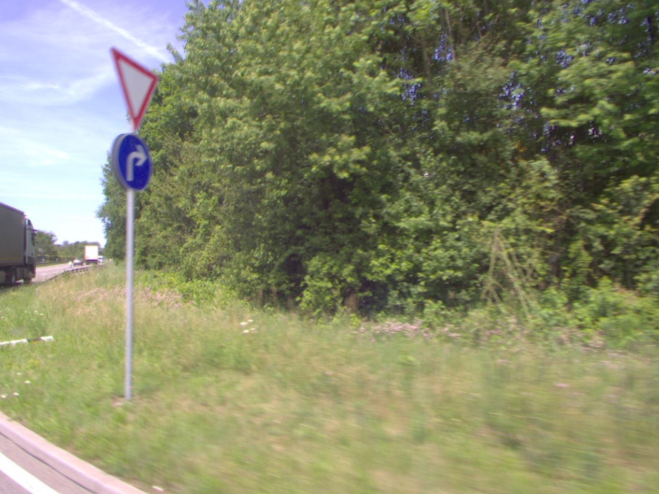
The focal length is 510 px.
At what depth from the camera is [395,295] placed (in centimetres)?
1153

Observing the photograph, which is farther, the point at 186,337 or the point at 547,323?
the point at 547,323

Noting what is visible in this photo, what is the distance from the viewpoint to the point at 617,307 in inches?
370

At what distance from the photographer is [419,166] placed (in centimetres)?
1289

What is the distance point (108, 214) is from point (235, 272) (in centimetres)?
3146

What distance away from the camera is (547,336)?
29.0ft

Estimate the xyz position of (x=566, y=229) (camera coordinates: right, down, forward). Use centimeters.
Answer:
(575, -41, 1314)

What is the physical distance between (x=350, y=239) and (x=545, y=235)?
4130 millimetres

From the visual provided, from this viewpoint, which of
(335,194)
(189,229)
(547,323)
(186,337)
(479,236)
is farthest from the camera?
(189,229)

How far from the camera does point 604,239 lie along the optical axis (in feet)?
38.3

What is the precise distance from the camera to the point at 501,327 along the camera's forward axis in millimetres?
9779

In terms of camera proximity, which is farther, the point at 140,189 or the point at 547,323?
the point at 547,323

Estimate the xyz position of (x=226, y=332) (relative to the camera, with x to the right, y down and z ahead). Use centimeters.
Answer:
(-161, 128, 783)

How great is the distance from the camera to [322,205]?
12.5 m

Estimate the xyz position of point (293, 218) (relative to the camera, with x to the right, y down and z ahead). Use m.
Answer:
(-0.89, -0.68, 12.57)

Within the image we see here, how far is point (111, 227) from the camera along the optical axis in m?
42.9

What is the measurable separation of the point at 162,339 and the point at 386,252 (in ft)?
19.0

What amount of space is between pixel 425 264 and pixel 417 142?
10.9 feet

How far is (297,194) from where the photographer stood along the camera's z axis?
42.0 ft

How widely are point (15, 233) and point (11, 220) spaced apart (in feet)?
3.76

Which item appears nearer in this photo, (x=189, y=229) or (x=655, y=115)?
(x=655, y=115)

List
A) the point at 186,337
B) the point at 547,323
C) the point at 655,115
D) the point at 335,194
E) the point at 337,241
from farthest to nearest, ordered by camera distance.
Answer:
the point at 335,194
the point at 337,241
the point at 655,115
the point at 547,323
the point at 186,337

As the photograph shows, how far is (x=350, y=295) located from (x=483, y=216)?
342 centimetres
